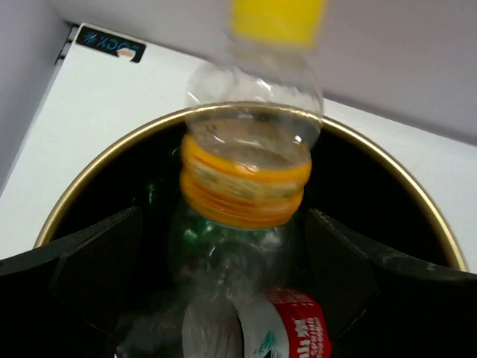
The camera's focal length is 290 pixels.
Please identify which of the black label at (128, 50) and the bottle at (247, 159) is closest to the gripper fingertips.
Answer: The bottle
